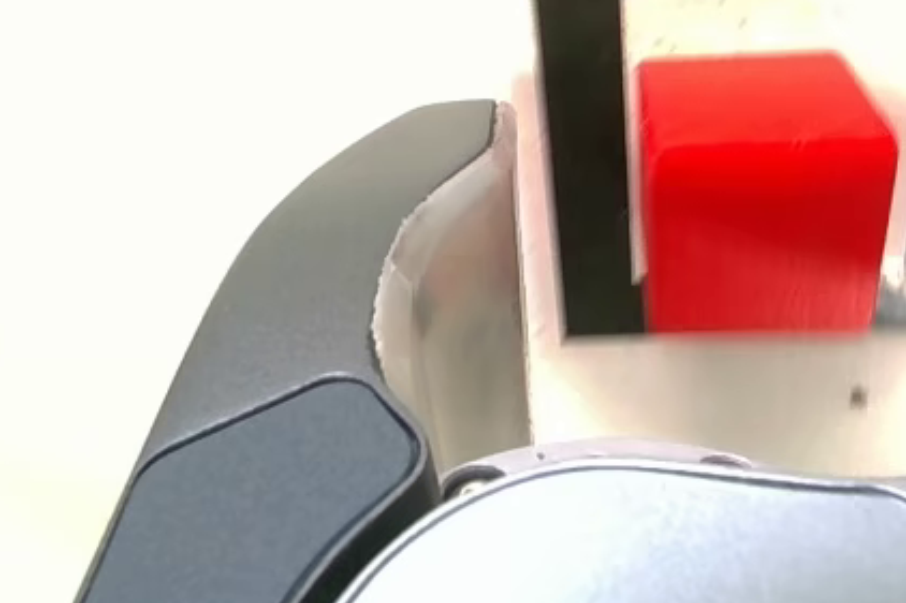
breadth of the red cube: 0.041 meters
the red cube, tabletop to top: 0.041 meters
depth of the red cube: 0.139 meters
